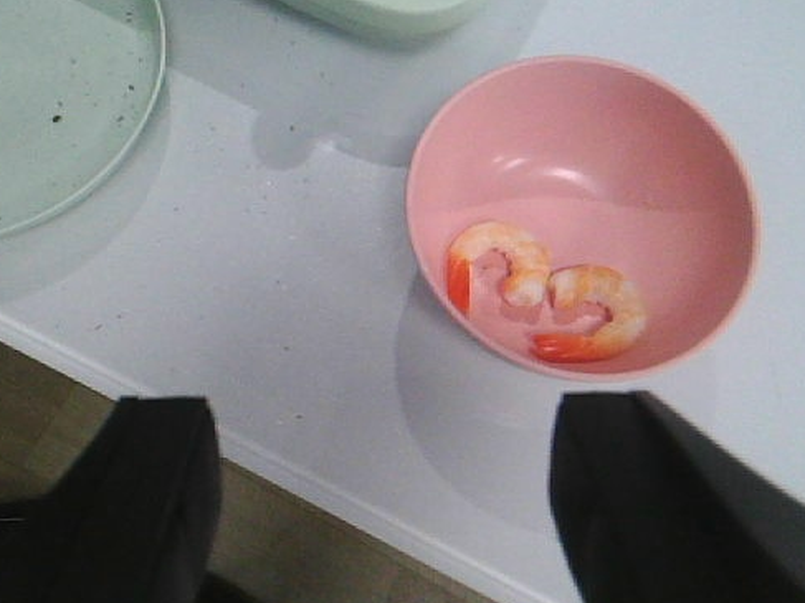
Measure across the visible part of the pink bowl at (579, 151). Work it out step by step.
Physical size ≈ 13.3 cm
Opposite edges: (409, 183), (754, 252)
Size in pixels = sqrt((754 - 409)^2 + (252 - 183)^2) = 352 px
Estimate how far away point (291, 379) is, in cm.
34.5
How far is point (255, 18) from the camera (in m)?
0.407
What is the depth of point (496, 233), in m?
0.353
